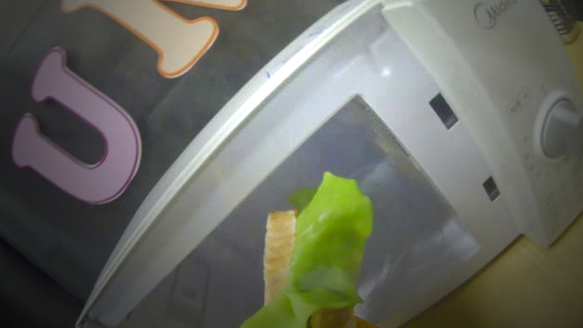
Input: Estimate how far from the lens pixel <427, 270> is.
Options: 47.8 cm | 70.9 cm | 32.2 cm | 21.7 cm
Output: 21.7 cm
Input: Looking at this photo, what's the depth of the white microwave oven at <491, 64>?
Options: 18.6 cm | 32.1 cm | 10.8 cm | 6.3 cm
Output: 10.8 cm
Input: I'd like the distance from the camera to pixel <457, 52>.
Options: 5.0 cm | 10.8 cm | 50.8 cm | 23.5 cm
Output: 10.8 cm
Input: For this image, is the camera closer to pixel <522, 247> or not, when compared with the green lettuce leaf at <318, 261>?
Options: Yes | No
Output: No
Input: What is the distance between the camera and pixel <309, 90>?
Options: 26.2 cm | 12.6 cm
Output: 12.6 cm
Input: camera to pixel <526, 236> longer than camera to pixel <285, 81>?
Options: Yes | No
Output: Yes
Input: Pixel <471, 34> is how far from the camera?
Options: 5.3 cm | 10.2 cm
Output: 10.2 cm
